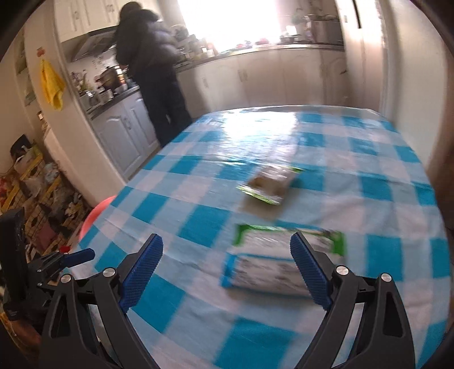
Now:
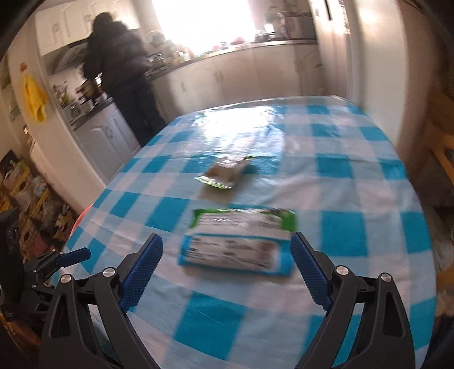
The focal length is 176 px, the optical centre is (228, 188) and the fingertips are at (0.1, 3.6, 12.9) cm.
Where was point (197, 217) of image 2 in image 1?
[242, 234]
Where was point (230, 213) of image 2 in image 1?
[281, 233]
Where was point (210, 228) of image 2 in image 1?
[259, 248]
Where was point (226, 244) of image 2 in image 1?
[279, 268]
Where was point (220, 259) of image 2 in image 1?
[272, 284]
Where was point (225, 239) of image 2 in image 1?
[277, 262]
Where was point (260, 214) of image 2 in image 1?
[312, 236]
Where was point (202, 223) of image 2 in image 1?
[249, 241]
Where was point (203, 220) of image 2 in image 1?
[250, 238]
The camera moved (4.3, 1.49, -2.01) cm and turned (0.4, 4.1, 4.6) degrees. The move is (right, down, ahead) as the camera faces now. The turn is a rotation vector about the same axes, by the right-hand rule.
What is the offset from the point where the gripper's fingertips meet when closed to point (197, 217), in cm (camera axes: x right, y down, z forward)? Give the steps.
Same point in image 1: (242, 234)
Lens distortion: small
Without the rotation = (242, 234) rotated by (-0.4, -4.1, -4.6) degrees = (233, 234)
Shift in x = 233 - 197 = 36 px
Pixels from centre = 233 - 228 = 5 px
Depth = (focal length * move right - pixels from centre * move ahead) / shift = (176 * 4.3 - 5 * (-2.01)) / 36 = (756.8 - (-10.05)) / 36 = 766.85 / 36 = 21.3 cm
Right of the camera = (x - centre x) * depth / focal length = (197 - 228) * 21.3 / 176 = -3.8 cm
Down from the camera = (y - centre y) * depth / focal length = (217 - 188) * 21.3 / 176 = 3.5 cm
Offset = (right, down, depth) - fingertips = (-3.8, 3.5, 21.3) - (0.1, 3.6, 12.9) = (-3.9, -0.1, 8.4) cm
Between the fingers? no
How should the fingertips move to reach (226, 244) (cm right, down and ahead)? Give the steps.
Same point in image 1: (279, 268)
Lens distortion: too large to triangulate
Depth ~ 16.3 cm
Right of the camera ~ -0.2 cm
Down from the camera ~ 5.4 cm
Offset = (right, down, depth) - fingertips = (-0.2, 5.4, 16.3) - (0.1, 3.6, 12.9) = (-0.3, 1.8, 3.4) cm
Between the fingers? no
